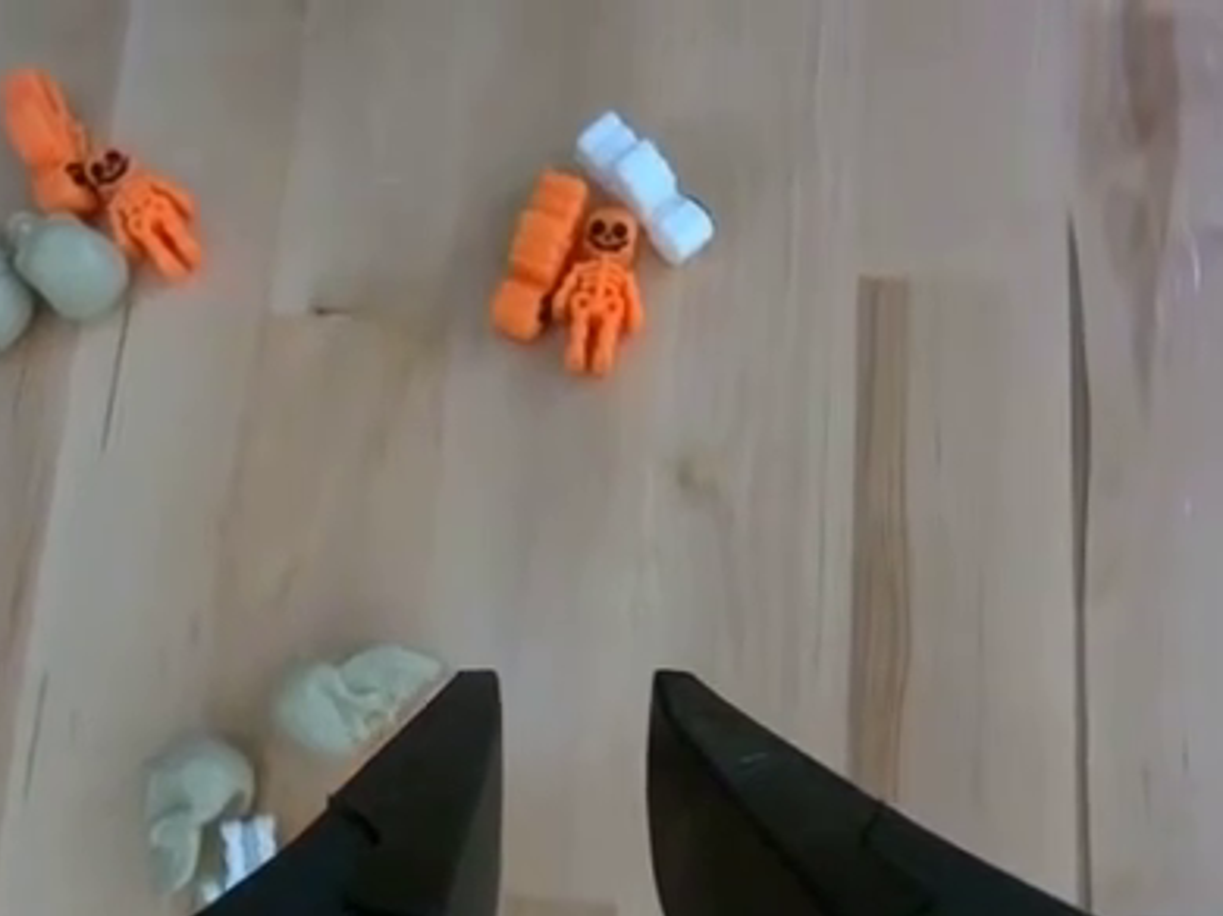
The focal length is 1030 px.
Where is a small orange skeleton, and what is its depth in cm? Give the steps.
Position in the image: (86, 183)
Opposite edges: (5, 108), (195, 268)
Size in the image = sqrt((195 - 5)**2 + (268 - 108)**2) = 248 px
Actual size ~ 5.9 cm
Depth = focal length * actual size / size in the image = 1030 * 5.9 / 248 = 24.5 cm
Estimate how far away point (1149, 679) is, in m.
0.199
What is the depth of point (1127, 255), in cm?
21.4
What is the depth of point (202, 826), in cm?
20.1
